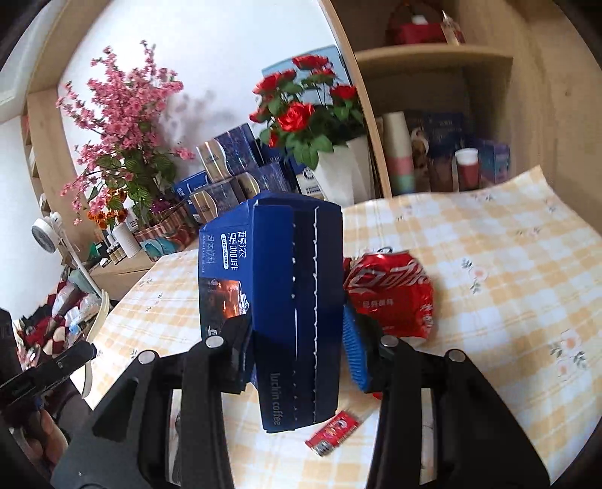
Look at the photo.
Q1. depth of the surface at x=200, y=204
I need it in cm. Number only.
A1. 84.8

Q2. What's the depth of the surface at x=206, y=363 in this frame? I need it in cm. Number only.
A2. 6.3

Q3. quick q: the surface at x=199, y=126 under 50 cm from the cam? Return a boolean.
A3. False

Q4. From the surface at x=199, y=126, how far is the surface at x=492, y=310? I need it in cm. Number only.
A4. 114.0

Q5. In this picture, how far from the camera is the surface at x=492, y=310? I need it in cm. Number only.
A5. 19.5

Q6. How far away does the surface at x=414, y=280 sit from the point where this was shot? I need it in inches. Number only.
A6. 8.4

